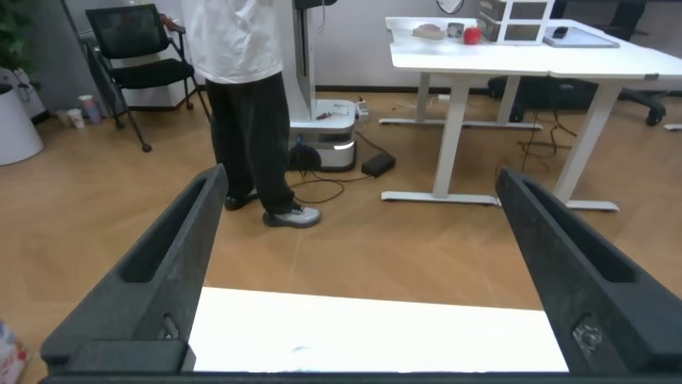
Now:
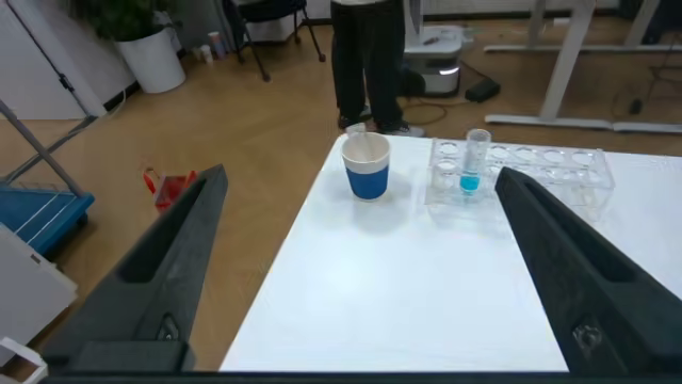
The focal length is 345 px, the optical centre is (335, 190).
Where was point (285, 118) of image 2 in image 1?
[163, 198]
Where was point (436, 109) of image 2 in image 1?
[333, 185]
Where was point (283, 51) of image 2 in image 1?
[173, 117]
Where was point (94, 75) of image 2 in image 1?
out of view
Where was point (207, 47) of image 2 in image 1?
[77, 111]
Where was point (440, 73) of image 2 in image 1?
[335, 148]
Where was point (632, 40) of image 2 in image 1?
[502, 117]
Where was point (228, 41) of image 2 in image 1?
[105, 105]
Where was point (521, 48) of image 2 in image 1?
[412, 122]
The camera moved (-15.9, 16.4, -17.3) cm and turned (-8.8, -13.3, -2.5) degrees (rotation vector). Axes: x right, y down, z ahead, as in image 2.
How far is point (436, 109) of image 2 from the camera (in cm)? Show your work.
Match in image 1: (333, 185)
Lens distortion: small
Without the rotation = (333, 185) rotated by (8.8, 13.3, 2.5) degrees = (417, 132)
Parallax in y = 132 - 109 = 23 px
Pixels from centre = 132 - 190 = -58 px
Depth = (focal length * move down - pixels from centre * move ahead) / parallax = (345 * 16.4 - (-58) * (-17.3)) / 23 = (5658 - 1003.4) / 23 = 4654.6 / 23 = 202.4 cm
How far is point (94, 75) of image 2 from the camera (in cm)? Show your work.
Match in image 1: out of view, so can't triangulate
Depth by eye ~ 245.5 cm
